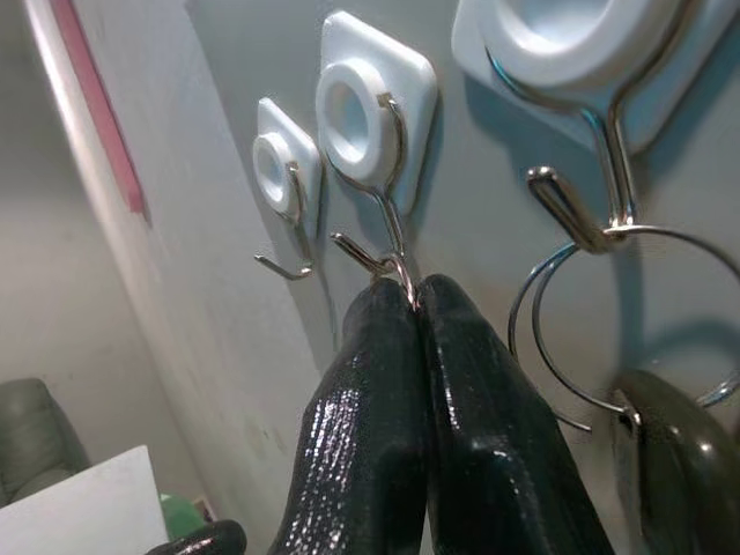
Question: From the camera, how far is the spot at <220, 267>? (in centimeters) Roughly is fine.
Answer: The depth is 33 centimeters.

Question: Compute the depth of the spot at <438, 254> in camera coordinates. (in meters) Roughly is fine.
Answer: 0.12 meters.

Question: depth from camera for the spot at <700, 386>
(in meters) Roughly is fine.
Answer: Estimated at 0.08 meters.

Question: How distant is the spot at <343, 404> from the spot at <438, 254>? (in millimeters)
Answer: Roughly 63 millimeters in a straight line.

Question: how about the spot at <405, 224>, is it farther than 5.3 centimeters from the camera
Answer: Yep.

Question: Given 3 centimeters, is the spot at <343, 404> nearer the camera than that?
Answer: Nope.

